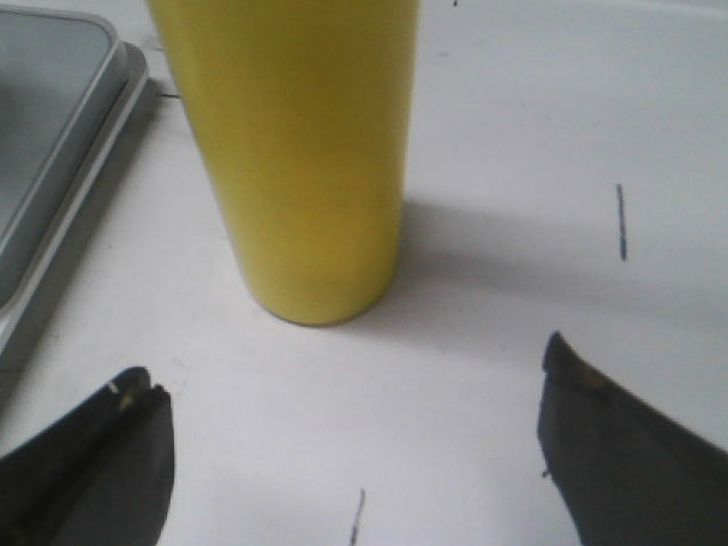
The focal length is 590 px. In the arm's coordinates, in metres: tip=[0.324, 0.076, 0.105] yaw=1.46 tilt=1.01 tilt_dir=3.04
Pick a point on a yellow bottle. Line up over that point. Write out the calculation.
Yellow bottle: at (291, 59)
Spot straight below the gripper: (361, 514)
Offset right in the image: about -0.011 m
Offset up in the image: about 0.059 m
Image right, in the arm's axes = (cos(yaw), sin(yaw)) = (cos(1.46), sin(1.46)) = (0.111, 0.994)
Image up, in the arm's axes = (-sin(yaw), cos(yaw)) = (-0.994, 0.111)
Move = offset right * image right + offset up * image up = -0.011 * (0.111, 0.994) + 0.059 * (-0.994, 0.111) = (-0.060, -0.004) m
Target = tip + move = (0.324, 0.076) + (-0.060, -0.004) = (0.264, 0.072) m
Distance to move = sqrt((-0.060)^2 + (-0.004)^2) = 0.060 m
Lined up to begin with (within 0.02 m)? 0.060 >= 0.02, so no
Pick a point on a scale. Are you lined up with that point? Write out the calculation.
Scale: at (51, 83)
Spot straight below the gripper: (361, 514)
Offset right in the image: about -0.121 m
Offset up in the image: about 0.157 m
Image right, in the arm's axes = (cos(yaw), sin(yaw)) = (cos(1.46), sin(1.46)) = (0.111, 0.994)
Image up, in the arm's axes = (-sin(yaw), cos(yaw)) = (-0.994, 0.111)
Move = offset right * image right + offset up * image up = -0.121 * (0.111, 0.994) + 0.157 * (-0.994, 0.111) = (-0.169, -0.103) m
Target = tip + move = (0.324, 0.076) + (-0.169, -0.103) = (0.155, -0.027) m
Distance to move = sqrt((-0.169)^2 + (-0.103)^2) = 0.198 m
Lined up (within 0.02 m)? 0.198 >= 0.02, so no
